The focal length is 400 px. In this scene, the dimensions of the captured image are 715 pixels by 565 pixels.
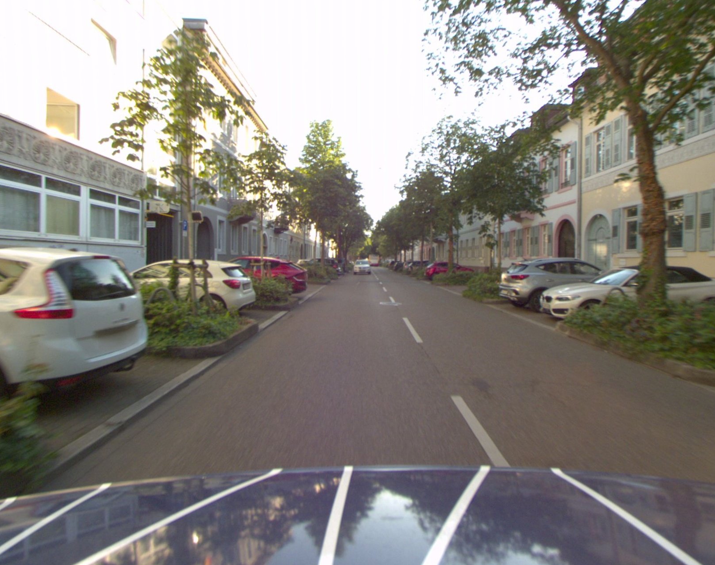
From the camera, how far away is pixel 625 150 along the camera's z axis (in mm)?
17408

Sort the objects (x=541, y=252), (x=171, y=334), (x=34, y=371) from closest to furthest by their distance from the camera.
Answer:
(x=34, y=371) → (x=171, y=334) → (x=541, y=252)

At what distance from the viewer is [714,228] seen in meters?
13.0

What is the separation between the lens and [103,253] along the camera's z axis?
13.7 m

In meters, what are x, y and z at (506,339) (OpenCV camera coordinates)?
(3.14, 1.18, 8.69)

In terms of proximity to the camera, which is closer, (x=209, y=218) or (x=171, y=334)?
(x=171, y=334)

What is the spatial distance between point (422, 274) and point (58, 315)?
3032 cm

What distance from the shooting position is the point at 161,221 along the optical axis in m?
20.1

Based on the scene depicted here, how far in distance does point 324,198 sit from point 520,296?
14044 mm

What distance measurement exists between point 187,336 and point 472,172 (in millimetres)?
12745

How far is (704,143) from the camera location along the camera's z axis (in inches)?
523

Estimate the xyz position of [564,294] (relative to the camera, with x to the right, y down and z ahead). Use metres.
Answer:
(5.25, 0.28, 10.39)

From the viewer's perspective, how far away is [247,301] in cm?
1014

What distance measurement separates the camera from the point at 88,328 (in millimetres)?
3966

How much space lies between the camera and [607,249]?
19035 mm

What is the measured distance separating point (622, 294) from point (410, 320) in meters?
5.03

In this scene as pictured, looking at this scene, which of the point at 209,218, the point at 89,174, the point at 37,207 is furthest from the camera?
the point at 209,218

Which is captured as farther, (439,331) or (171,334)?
(439,331)

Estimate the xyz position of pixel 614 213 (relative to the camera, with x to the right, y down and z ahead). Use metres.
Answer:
(11.39, -3.07, 18.01)

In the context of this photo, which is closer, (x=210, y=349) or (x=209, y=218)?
(x=210, y=349)

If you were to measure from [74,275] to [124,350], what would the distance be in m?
1.00

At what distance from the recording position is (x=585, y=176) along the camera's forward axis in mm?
20416

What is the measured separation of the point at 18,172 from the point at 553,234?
80.8 feet
